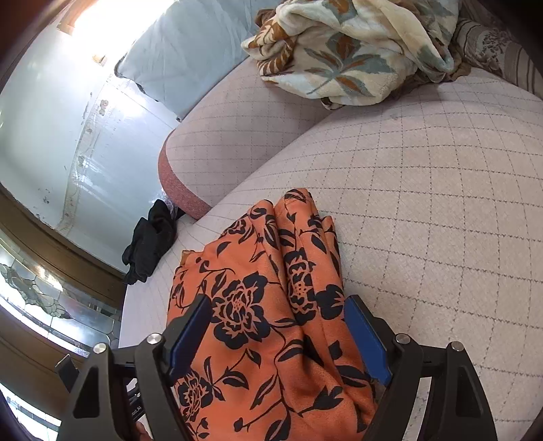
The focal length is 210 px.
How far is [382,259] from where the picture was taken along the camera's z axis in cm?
16.0

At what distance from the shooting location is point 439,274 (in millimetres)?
118

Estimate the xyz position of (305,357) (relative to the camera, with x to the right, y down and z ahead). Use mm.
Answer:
(21, 82, 124)

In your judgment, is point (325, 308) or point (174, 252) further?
point (174, 252)

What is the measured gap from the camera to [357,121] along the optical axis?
28.0 cm

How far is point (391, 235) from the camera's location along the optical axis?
16.4 cm

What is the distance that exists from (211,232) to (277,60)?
0.372 m

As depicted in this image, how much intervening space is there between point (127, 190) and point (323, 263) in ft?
3.185

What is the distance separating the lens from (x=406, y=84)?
209 millimetres

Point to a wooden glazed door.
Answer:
[34,288]

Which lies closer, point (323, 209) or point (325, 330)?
point (325, 330)

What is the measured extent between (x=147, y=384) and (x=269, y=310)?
0.357 feet

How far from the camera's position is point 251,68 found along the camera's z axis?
1.143 feet

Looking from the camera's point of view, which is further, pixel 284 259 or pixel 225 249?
pixel 225 249

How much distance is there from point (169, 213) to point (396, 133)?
592 millimetres

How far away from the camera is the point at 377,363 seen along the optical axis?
6.5 centimetres

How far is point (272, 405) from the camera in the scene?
108mm

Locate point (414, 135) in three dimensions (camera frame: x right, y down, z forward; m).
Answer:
(0.170, -0.125, 0.188)
